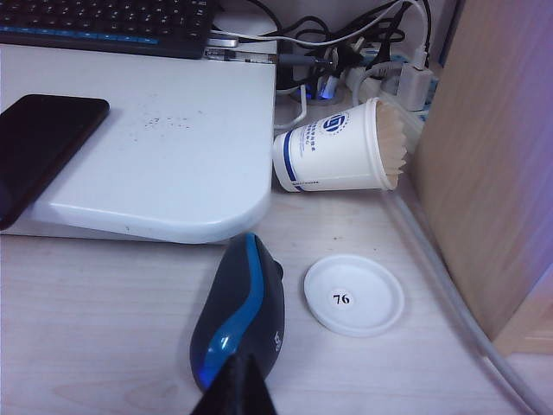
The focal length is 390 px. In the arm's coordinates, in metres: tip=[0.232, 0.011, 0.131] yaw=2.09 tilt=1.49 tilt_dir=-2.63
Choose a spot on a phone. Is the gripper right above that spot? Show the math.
Phone: pixel (39, 147)
Going straight down, the gripper lands: below the picture
Offset right in the picture ≈ -0.161 m
Offset up in the picture ≈ 0.189 m
Picture right, in the arm's axes = (cos(yaw), sin(yaw)) = (cos(2.09), sin(2.09)) = (-0.496, 0.868)
Picture up, in the arm's axes = (-sin(yaw), cos(yaw)) = (-0.868, -0.496)
Move = offset right × picture right + offset up × picture up = -0.161 × (-0.496, 0.868) + 0.189 × (-0.868, -0.496) = (-0.084, -0.233) m
New position = tip + move = (0.232, 0.011) + (-0.084, -0.233) = (0.148, -0.222) m
Length of the move = √((-0.084)² + (-0.233)²) = 0.248 m
Lined up (within 0.02 m)? 0.248 ≥ 0.02, so no
